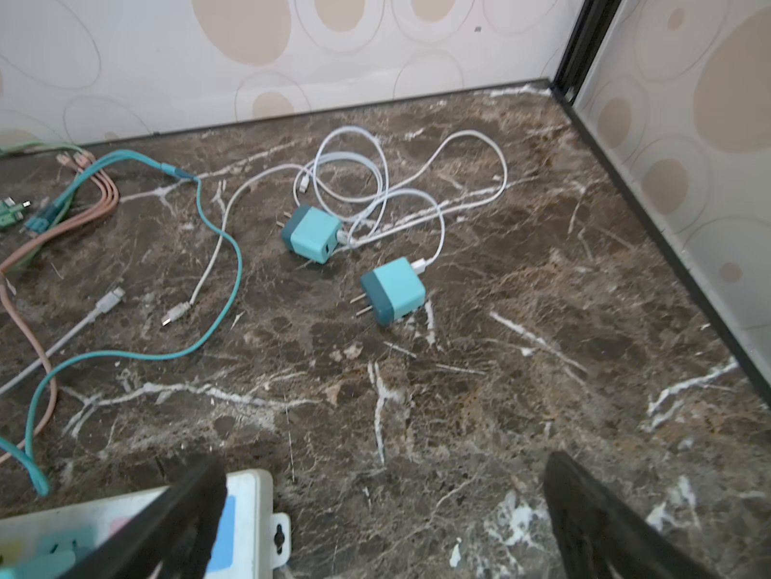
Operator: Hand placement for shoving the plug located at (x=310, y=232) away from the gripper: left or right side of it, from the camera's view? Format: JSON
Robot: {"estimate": "right"}
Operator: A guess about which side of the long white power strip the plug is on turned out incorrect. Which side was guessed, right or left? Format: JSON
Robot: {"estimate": "left"}
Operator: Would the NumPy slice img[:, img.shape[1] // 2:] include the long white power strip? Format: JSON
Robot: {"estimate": "no"}
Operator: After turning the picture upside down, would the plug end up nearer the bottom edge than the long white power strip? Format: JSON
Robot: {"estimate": "yes"}
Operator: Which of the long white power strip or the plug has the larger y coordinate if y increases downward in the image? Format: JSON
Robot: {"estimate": "the long white power strip"}
